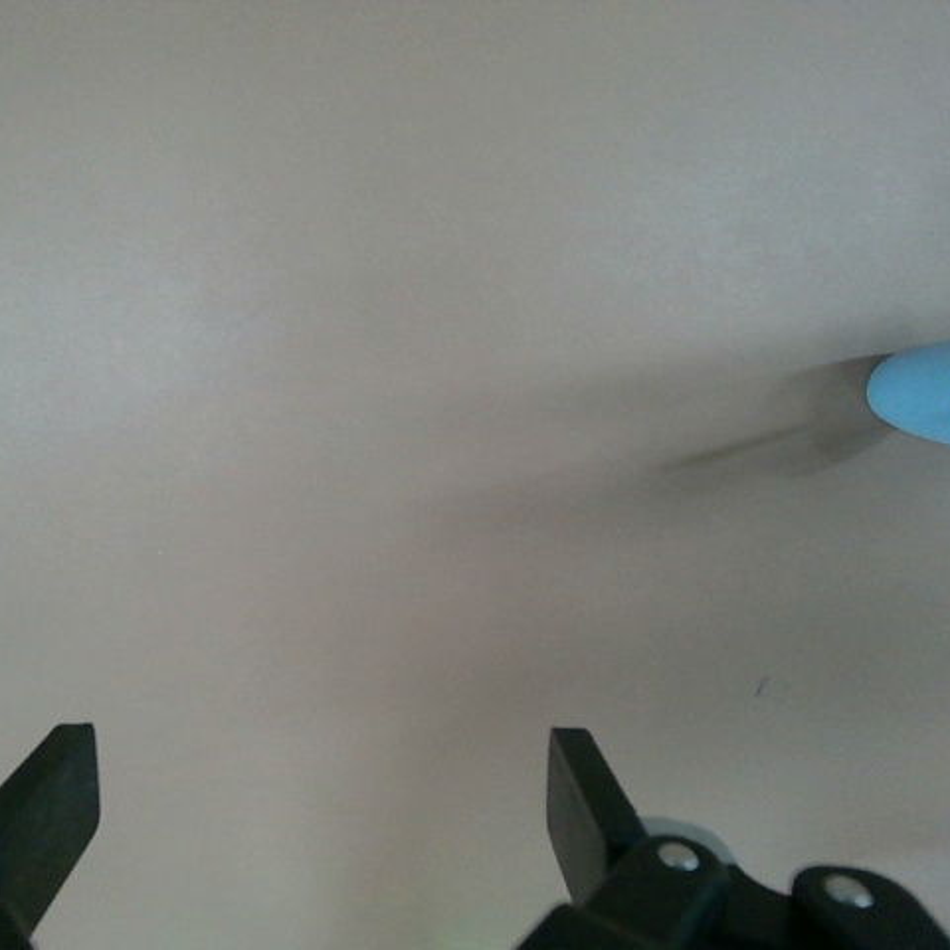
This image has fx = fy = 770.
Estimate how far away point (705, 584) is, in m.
0.609
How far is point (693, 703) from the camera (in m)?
0.628
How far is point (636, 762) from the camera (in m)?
0.637
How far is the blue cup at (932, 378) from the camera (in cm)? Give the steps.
Real size ≈ 6.4 cm
Endpoints: (932, 345), (932, 438)
Apparent size = 438 - 345 = 93 px
Distance from the camera = focal length × real size / apparent size = 770 × 6.4 / 93 = 53.0 cm
